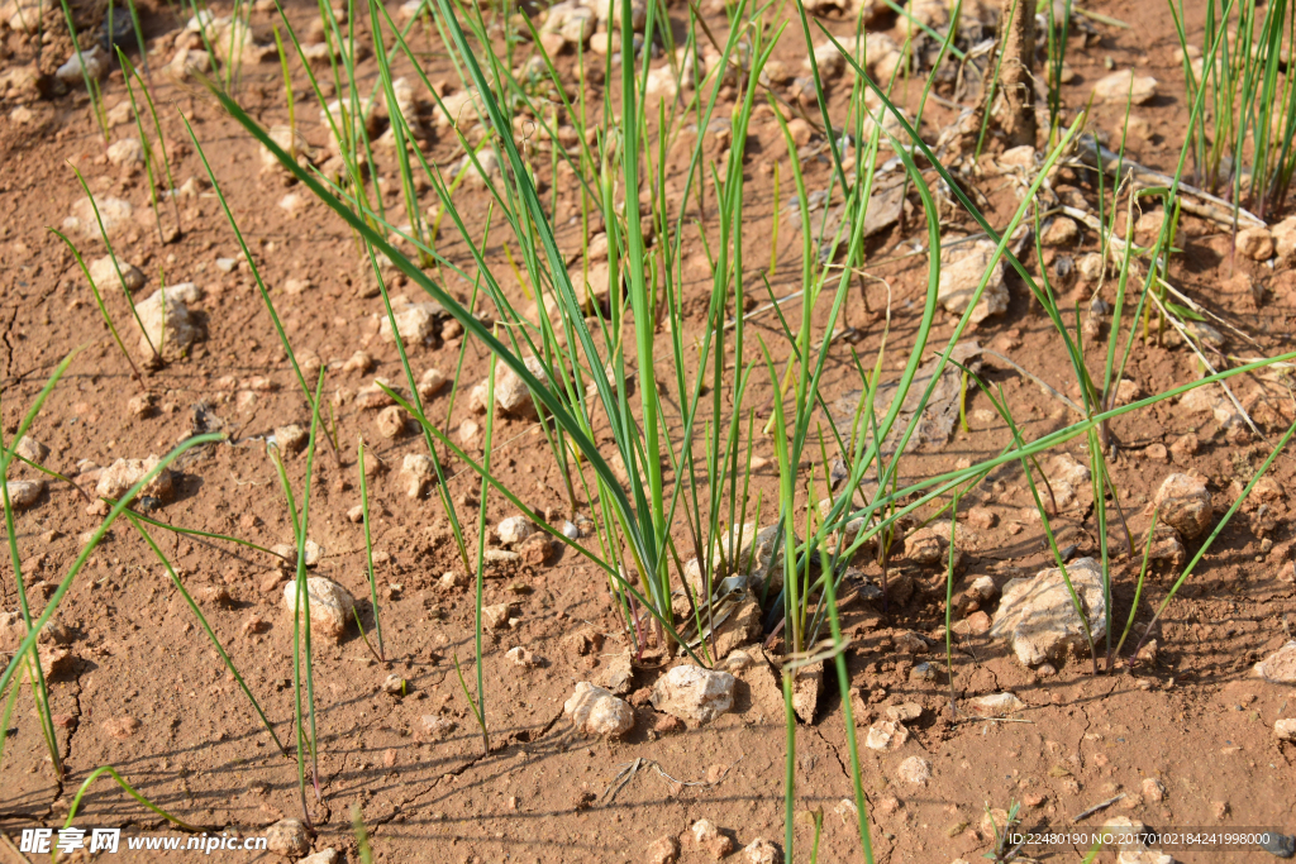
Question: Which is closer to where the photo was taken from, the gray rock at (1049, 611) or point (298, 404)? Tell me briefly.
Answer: The gray rock at (1049, 611).

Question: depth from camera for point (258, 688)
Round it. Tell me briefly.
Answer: The camera is 54 centimeters from point (258, 688).

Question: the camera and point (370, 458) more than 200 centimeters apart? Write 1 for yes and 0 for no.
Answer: 0

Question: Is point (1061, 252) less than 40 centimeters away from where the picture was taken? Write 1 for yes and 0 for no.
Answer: 0

